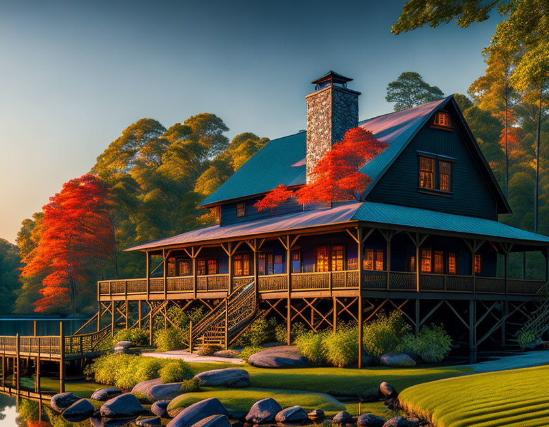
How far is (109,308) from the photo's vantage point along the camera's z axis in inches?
1600

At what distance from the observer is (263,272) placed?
1417 inches

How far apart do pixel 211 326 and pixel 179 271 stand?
12.3m

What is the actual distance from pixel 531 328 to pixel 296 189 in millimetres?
14244

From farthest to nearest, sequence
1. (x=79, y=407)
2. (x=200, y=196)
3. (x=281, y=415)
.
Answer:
(x=200, y=196)
(x=79, y=407)
(x=281, y=415)

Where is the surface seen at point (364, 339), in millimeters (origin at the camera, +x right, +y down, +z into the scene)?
(3711, 5227, 25905)

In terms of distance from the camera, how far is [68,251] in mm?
63396

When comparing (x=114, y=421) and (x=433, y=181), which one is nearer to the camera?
(x=114, y=421)

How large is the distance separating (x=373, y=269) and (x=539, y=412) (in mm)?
17307

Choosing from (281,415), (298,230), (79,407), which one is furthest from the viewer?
(298,230)

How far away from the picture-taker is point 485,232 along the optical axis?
31406mm

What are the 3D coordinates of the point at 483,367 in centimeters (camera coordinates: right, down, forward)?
(807, 599, 2454)

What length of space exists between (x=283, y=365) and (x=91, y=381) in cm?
1077

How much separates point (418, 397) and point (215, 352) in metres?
12.0

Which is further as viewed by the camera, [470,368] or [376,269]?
[376,269]

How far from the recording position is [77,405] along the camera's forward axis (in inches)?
882

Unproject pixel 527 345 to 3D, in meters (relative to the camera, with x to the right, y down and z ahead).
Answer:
(12.66, 6.61, 31.93)

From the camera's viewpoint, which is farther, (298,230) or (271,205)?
(271,205)

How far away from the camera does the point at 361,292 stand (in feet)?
83.9

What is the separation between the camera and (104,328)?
35.9 meters

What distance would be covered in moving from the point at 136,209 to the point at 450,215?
4058 centimetres

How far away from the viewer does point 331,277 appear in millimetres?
26948

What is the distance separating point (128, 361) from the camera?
92.7ft
